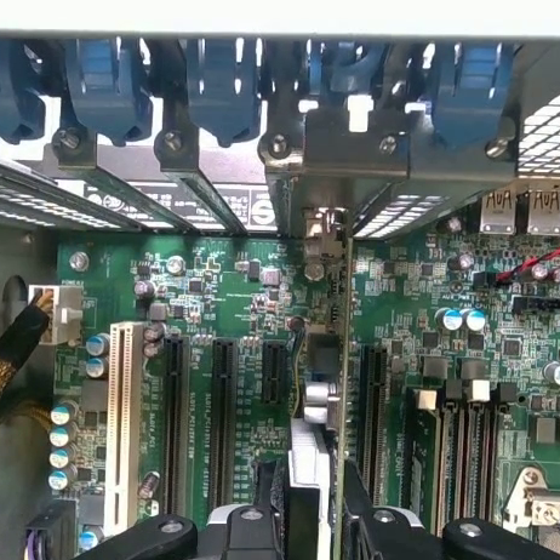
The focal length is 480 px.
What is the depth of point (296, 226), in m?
0.167
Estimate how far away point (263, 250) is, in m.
0.202
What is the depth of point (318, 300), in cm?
20.1
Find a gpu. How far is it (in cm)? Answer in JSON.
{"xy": [329, 365], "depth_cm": 15.1}
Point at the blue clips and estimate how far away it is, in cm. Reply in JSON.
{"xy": [222, 86], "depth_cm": 7.7}
